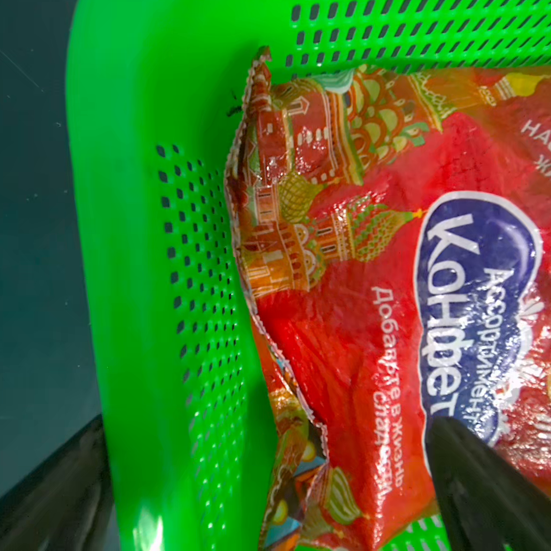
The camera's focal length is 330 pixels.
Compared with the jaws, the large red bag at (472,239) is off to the right.
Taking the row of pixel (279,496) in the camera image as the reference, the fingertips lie above it.
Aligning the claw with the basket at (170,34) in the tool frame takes 3 centimetres to the left and 10 centimetres up.
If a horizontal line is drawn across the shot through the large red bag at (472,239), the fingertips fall below it.
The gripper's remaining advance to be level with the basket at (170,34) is 4 centimetres.
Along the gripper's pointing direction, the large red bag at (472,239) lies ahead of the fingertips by 5 centimetres.
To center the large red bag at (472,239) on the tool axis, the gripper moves 7 centimetres to the right and 4 centimetres up.
